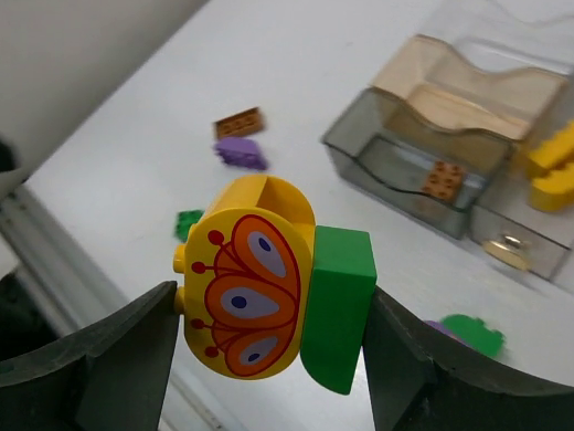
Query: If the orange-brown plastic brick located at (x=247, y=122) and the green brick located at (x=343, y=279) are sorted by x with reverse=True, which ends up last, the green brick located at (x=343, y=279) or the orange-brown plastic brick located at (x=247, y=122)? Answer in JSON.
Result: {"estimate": "the orange-brown plastic brick"}
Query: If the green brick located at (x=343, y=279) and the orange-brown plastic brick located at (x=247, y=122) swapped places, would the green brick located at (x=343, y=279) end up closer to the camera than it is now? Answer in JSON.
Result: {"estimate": "no"}
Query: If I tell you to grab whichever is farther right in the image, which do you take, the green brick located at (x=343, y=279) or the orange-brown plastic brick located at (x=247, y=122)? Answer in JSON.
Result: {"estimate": "the green brick"}
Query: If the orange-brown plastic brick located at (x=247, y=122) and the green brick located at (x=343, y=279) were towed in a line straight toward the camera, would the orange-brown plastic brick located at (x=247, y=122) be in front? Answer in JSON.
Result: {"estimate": "no"}
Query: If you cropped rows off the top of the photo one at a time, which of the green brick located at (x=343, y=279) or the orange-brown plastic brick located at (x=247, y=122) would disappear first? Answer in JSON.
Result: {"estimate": "the orange-brown plastic brick"}
